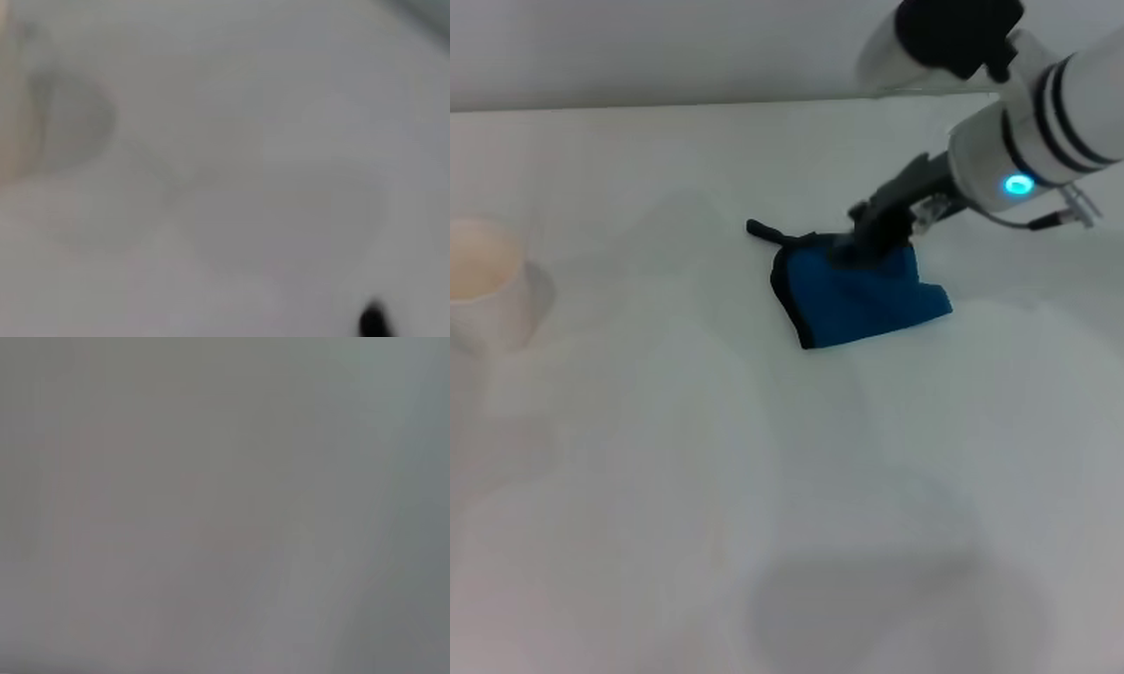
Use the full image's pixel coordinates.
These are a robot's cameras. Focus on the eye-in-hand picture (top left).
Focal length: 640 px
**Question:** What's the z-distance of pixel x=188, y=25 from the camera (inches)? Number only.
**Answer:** 17

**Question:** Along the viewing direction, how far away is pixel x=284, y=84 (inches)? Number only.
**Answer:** 15

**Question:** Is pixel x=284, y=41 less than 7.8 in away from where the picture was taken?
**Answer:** no

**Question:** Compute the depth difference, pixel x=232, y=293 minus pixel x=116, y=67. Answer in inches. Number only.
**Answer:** -3

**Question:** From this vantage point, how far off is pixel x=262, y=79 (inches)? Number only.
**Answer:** 16

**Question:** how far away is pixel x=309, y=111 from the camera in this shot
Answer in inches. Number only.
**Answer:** 15

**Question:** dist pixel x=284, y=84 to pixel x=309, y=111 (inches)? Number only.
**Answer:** 1

